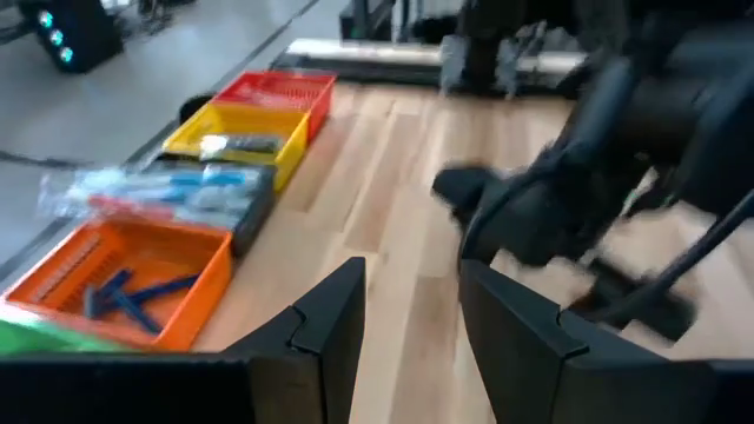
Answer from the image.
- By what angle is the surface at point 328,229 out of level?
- About 0°.
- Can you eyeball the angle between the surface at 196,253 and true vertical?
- About 8°.
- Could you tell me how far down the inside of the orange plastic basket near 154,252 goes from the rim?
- About 57 millimetres.
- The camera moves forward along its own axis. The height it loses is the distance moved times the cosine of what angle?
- About 46°.
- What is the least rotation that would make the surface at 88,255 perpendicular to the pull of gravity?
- About 77°.
